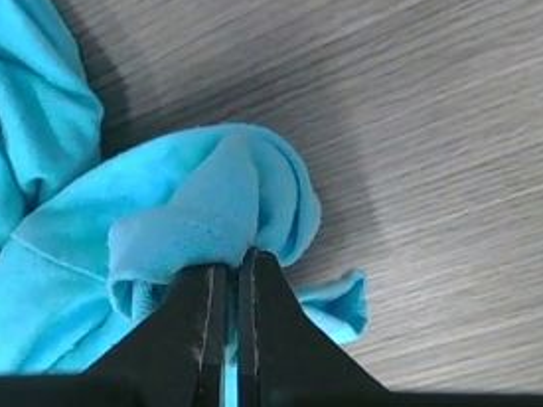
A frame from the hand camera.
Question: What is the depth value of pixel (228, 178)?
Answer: The depth is 16.3cm.

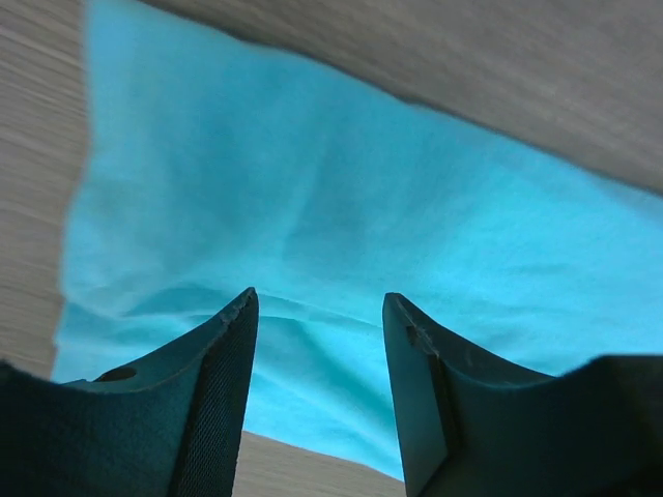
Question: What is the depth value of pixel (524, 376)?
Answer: The depth is 7.2cm.

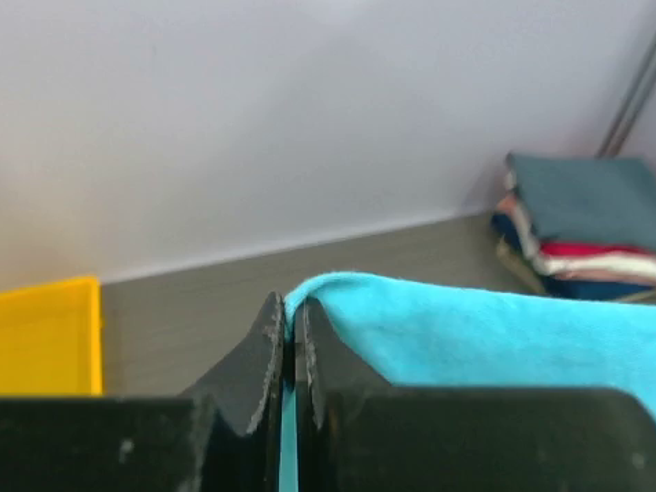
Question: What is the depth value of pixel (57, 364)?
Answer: The depth is 76.4cm.

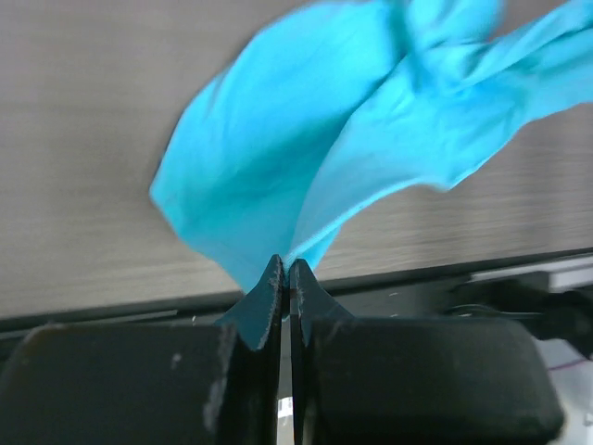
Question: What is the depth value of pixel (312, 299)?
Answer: The depth is 10.1cm.

